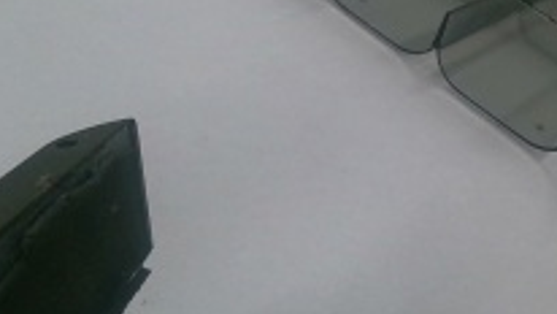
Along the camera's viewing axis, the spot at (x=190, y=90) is 18.5 cm out.
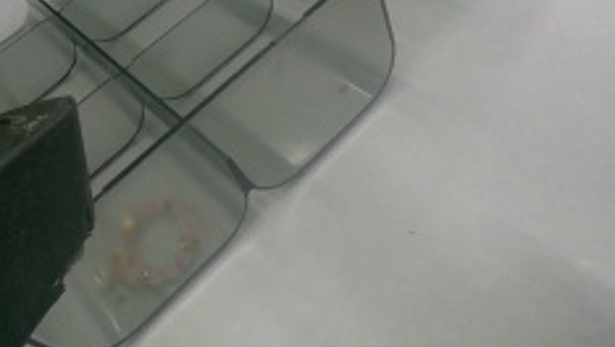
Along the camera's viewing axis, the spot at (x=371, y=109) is 17.3 cm out.
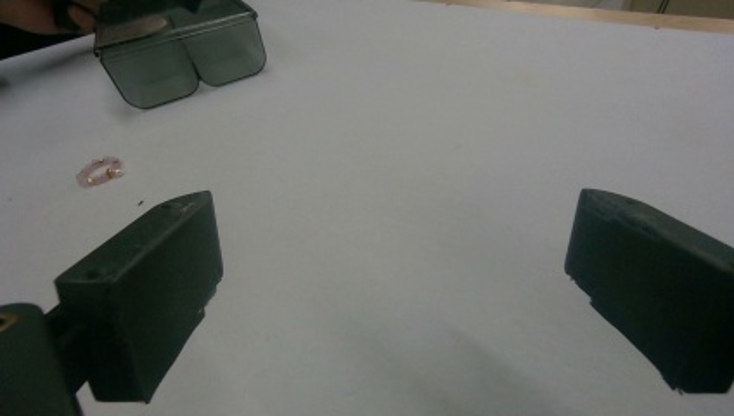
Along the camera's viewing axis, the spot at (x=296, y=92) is 29.9 cm out.
